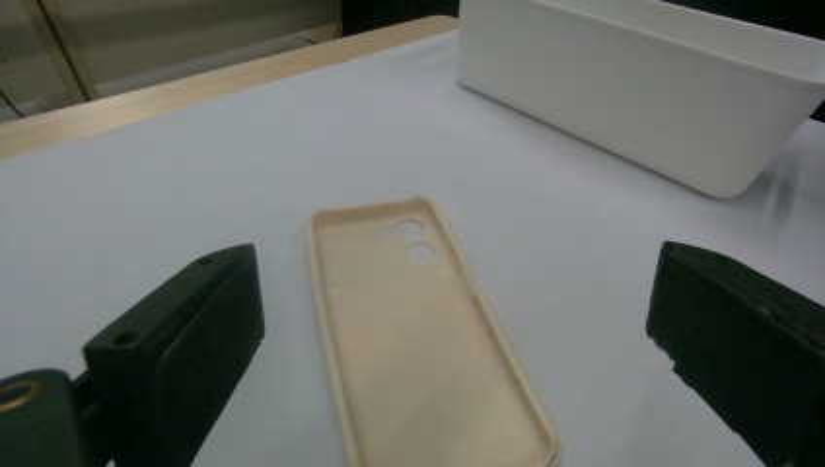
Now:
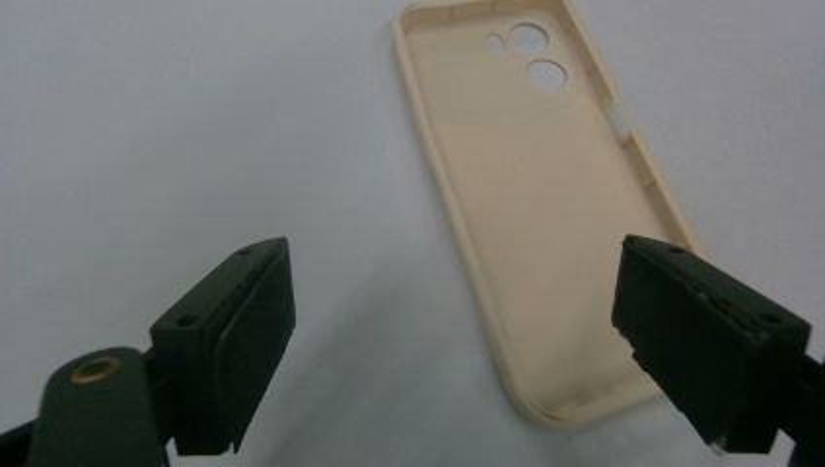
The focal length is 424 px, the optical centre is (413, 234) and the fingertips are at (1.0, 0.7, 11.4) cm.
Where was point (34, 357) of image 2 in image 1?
out of view
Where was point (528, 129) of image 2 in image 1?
[401, 291]
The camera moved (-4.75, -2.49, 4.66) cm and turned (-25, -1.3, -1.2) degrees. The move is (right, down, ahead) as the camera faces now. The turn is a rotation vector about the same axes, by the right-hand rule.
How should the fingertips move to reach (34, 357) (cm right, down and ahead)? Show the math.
Match in image 1: out of view, so can't triangulate
Depth ≈ 12.9 cm
Right of the camera ≈ -11.7 cm
Down from the camera ≈ 3.8 cm
Offset = (right, down, depth) - fingertips = (-11.7, 3.8, 12.9) - (1.0, 0.7, 11.4) = (-12.7, 3.1, 1.5) cm
Between the fingers? no
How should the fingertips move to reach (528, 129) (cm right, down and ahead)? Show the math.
Match in image 1: (401, 291)
Lens distortion: small
With the camera's turn undone = (401, 291) rotated by (25, 1.3, 1.2) degrees = (411, 101)
Disparity in x = 411 - 528 = -117 px
Pixels from centre = 411 - 413 = -2 px
Depth = (focal length · move right - pixels from centre · move ahead) / disparity = (424 · (-4.75) - (-2) · 4.66) / (-117) = (-2014 - (-9.32)) / (-117) = -2004.68 / (-117) = 17.1 cm
Right of the camera = (x - centre x) · depth / focal length = (528 - 413) · 17.1 / 424 = 4.6 cm
Down from the camera = (y - centre y) · depth / focal length = (129 - 234) · 17.1 / 424 = -4.2 cm
Offset = (right, down, depth) - fingertips = (4.6, -4.2, 17.1) - (1.0, 0.7, 11.4) = (3.6, -4.9, 5.7) cm
Between the fingers? no
